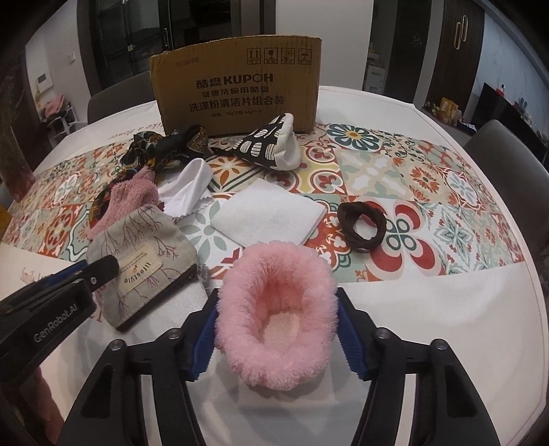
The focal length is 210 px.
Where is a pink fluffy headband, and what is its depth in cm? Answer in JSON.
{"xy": [277, 305], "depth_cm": 13.6}
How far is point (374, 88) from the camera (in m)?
2.54
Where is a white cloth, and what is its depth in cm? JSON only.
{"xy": [264, 212], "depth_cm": 18.9}
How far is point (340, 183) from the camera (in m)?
0.23
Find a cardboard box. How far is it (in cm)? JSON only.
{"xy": [227, 85], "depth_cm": 22.1}
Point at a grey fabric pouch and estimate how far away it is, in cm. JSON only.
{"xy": [157, 257], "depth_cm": 15.1}
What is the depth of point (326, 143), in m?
0.28
